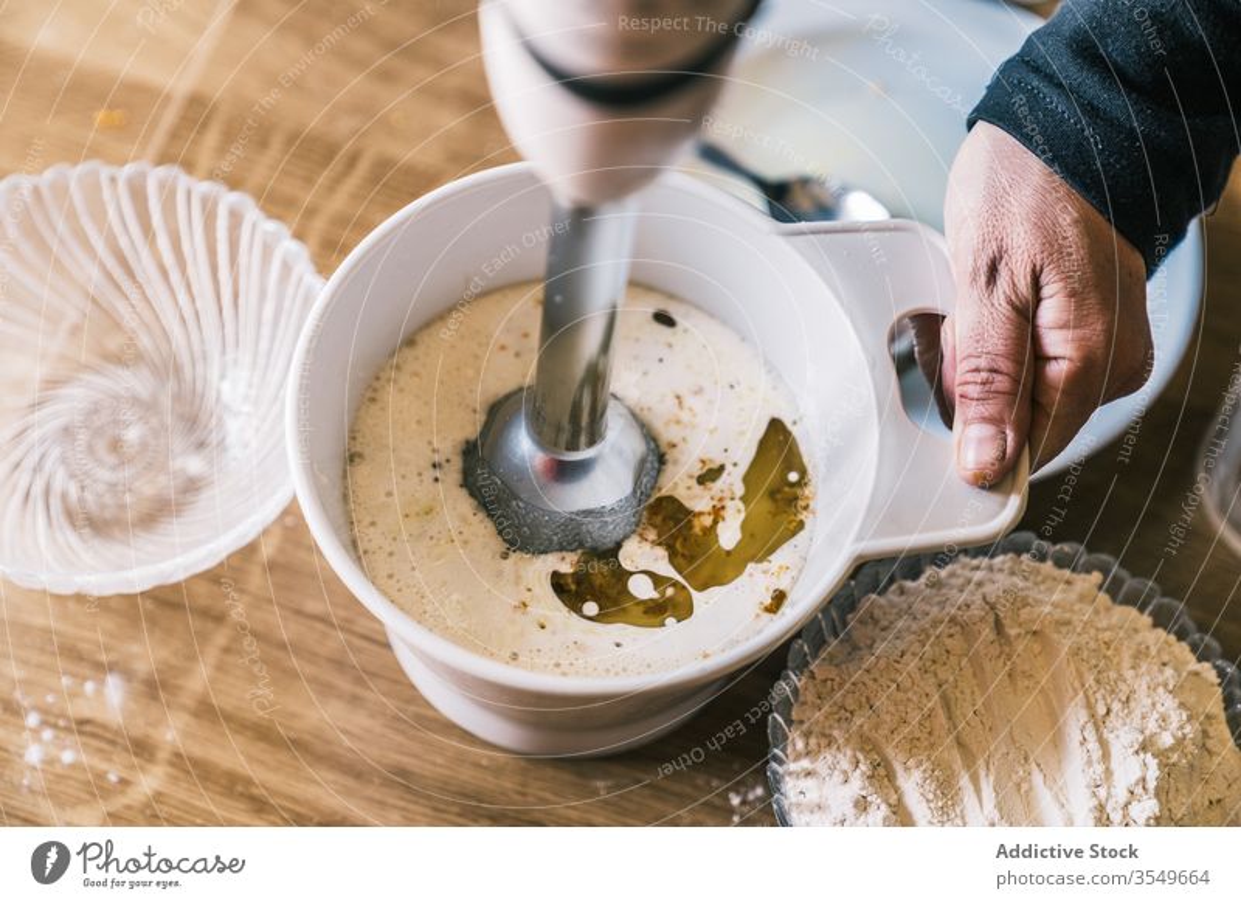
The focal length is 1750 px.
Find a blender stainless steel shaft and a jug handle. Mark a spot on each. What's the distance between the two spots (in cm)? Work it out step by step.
Blender stainless steel shaft: at (568, 407), depth ≈ 57.8 cm
Jug handle: at (906, 447), depth ≈ 57.8 cm
Difference in the image plane ≈ 11.3 cm
Depth difference = 57.8 - 57.8 = 0.0 cm
Total distance = √(difference in the image plane² + depth difference²) = √(11.3² + 0.0²) = 11.3 cm
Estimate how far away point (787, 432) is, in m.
0.61
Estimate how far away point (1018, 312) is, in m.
0.62
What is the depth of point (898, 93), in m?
0.65
